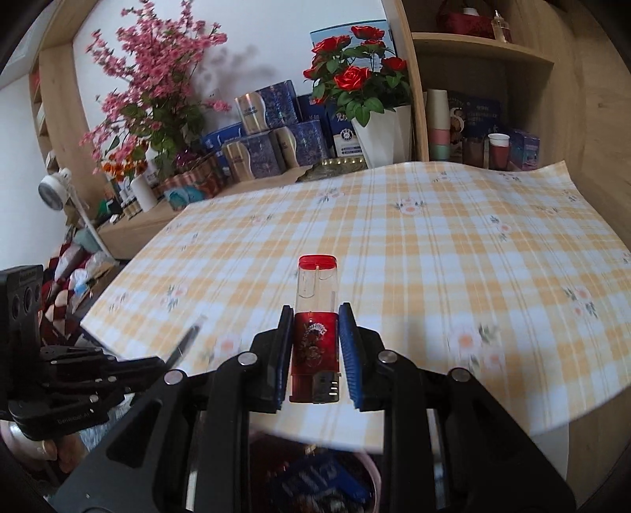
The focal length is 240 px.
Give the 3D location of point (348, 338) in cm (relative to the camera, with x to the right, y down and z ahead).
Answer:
(1.3, 3.5, 9.4)

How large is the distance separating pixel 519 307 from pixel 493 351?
0.073m

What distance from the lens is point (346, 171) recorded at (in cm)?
71.1

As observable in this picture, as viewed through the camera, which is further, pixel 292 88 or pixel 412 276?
pixel 292 88

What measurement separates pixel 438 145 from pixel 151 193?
4.330 feet

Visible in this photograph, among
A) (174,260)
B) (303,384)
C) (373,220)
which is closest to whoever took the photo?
(303,384)

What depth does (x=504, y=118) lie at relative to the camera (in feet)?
1.877

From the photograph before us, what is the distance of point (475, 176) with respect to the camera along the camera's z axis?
1.517 ft

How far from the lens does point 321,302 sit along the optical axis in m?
0.127

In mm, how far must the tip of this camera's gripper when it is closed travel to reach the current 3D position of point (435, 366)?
146

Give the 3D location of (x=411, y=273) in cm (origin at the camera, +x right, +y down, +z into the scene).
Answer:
(12.2, 2.7, 29.4)

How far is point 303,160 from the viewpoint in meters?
0.841

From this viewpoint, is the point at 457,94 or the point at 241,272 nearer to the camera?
the point at 241,272

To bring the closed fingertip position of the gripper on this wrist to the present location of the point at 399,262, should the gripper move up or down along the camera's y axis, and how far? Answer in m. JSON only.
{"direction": "up", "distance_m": 0.024}

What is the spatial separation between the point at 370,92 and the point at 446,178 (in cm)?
26.5

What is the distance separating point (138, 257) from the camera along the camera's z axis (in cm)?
53.4

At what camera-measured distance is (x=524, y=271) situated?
237 mm

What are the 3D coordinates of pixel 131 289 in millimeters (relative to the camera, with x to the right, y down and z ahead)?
(-407, 82, 417)

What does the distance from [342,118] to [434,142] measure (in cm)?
36.0

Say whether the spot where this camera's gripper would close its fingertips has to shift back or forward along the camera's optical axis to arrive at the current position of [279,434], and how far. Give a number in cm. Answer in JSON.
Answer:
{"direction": "forward", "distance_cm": 4.3}

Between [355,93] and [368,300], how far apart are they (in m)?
0.467

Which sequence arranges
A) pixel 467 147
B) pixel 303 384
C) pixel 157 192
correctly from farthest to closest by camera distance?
pixel 157 192 > pixel 467 147 > pixel 303 384

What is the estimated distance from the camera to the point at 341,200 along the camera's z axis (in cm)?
49.8

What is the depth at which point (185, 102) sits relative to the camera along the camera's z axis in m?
0.802

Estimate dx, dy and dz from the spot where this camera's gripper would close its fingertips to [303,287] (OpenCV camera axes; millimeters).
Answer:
(-8, -17, 4)

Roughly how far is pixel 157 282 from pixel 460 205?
610mm
